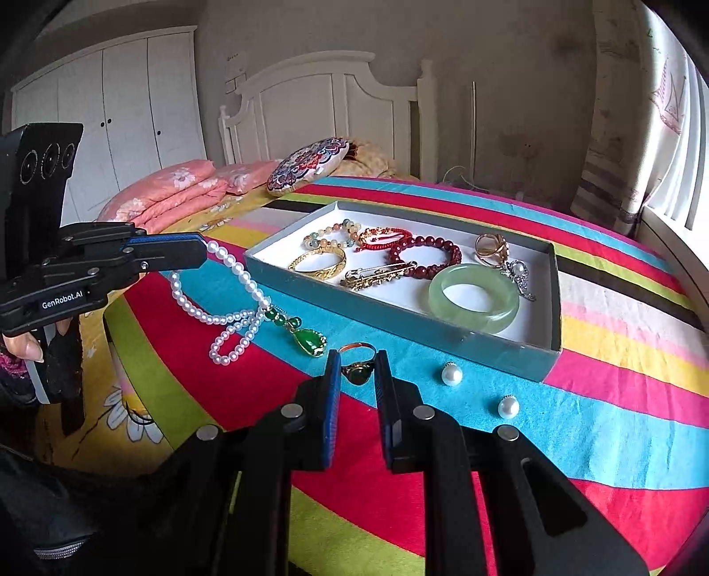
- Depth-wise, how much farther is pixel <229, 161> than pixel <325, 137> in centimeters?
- Close to 48.7 cm.
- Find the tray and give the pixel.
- <399, 319>
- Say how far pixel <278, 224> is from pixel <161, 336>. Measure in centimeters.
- Somewhere around 25.4 cm.
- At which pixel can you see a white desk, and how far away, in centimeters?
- I can't spot any white desk.
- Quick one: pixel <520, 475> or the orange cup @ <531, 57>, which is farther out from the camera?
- I don't see an orange cup.
